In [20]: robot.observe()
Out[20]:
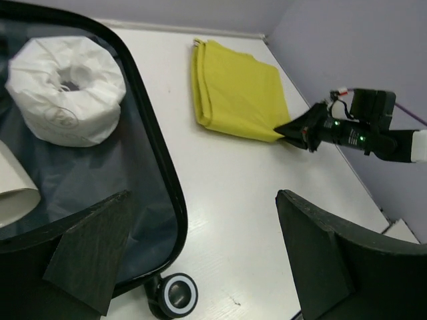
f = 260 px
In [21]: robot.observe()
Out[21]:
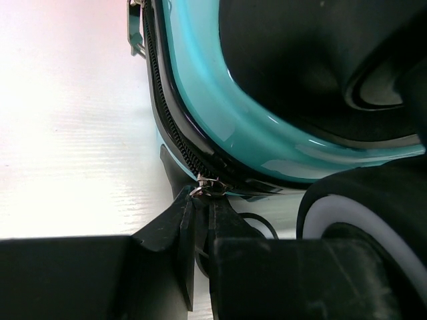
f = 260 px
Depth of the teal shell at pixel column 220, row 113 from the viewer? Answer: 10.2 centimeters
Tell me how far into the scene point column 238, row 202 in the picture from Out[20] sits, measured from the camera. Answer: 50.8 centimeters
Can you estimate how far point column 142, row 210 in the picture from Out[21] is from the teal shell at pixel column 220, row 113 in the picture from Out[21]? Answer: 14.6 centimeters
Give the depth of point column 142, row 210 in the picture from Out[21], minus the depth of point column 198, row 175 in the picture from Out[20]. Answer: -27.6 centimeters
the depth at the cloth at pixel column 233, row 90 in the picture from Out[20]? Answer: 62.6 centimeters
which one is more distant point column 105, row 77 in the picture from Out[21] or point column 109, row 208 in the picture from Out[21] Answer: Point column 105, row 77 in the picture from Out[21]
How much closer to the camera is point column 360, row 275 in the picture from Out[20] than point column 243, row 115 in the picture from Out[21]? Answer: 3.6 centimeters
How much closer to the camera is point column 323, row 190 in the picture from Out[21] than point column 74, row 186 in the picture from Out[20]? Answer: 29.0 centimeters
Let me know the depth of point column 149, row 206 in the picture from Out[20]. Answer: 36.4 centimeters
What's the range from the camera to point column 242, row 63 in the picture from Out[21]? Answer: 8.8 centimeters
